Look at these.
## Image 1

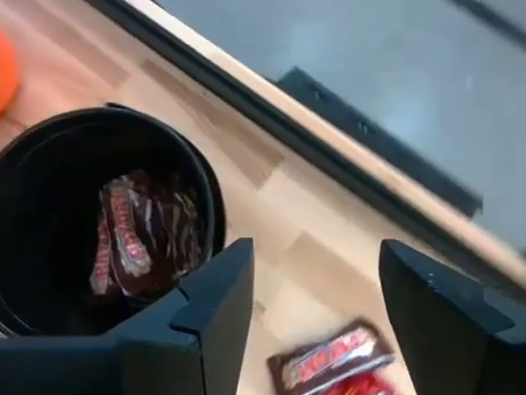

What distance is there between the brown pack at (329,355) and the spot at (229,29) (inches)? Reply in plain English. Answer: Somewhere around 50.1 in.
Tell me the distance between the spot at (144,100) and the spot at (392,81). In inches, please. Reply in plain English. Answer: 43.2 in
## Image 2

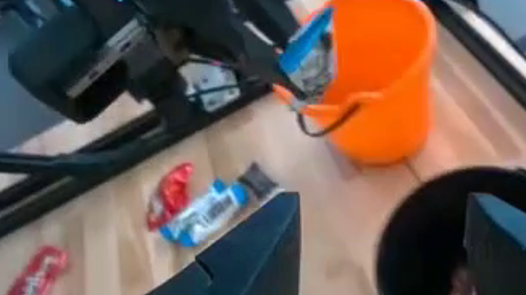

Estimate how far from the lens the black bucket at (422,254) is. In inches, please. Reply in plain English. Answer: That's 16.3 in.
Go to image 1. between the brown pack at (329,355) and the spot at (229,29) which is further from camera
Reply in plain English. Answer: The spot at (229,29) is farther.
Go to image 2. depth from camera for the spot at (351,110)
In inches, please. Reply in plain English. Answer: The spot at (351,110) sits about 17.9 in away.
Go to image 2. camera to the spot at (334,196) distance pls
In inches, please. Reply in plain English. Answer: Somewhere near 22.4 in.
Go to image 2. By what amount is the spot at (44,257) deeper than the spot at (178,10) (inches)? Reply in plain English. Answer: Close to 18.1 in.
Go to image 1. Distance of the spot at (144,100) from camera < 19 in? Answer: Yep
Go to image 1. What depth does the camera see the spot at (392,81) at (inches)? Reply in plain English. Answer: About 49.8 in.
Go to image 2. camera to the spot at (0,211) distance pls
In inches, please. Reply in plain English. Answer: The camera is 31.8 in from the spot at (0,211).
